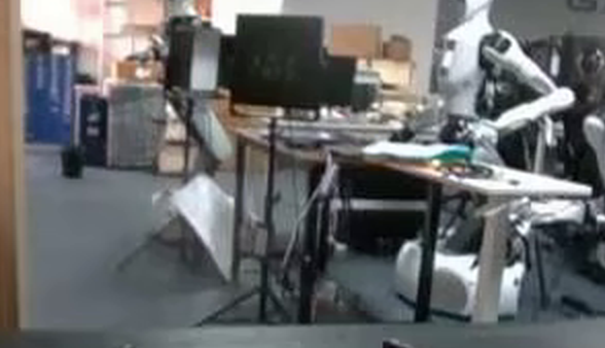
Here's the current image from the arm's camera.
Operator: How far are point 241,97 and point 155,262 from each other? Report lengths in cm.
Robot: Approximately 148.1 cm.
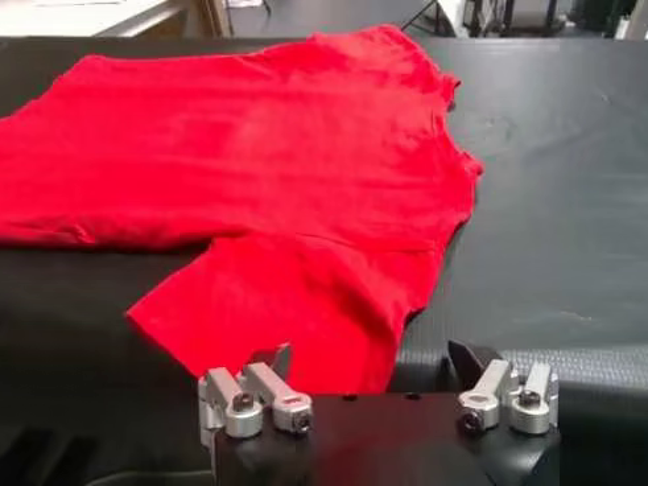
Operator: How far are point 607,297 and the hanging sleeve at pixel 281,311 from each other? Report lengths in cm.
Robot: Approximately 19.8 cm.
